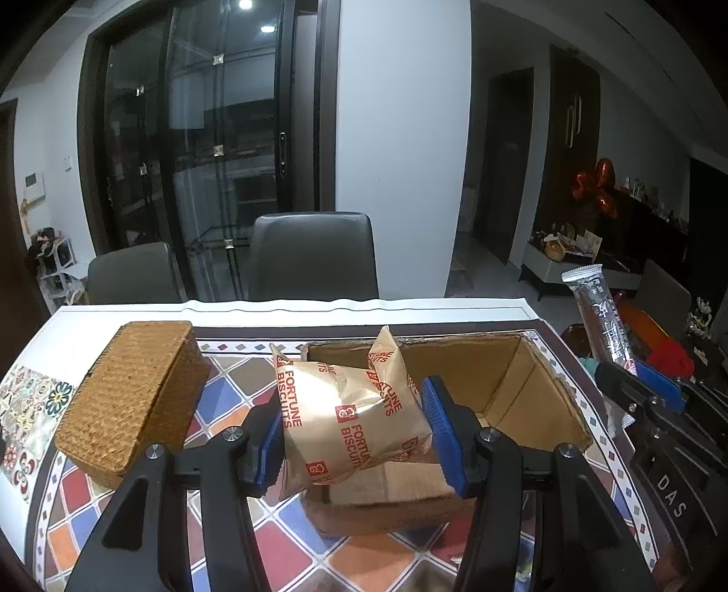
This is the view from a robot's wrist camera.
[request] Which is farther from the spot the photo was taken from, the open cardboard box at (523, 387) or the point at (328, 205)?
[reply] point at (328, 205)
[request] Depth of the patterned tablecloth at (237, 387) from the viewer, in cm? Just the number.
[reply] 38
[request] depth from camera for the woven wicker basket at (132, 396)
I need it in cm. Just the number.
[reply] 24
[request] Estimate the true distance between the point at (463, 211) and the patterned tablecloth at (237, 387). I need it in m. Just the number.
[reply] 3.43
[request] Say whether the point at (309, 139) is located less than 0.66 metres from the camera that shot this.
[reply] No
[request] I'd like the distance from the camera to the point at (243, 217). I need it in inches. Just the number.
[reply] 52
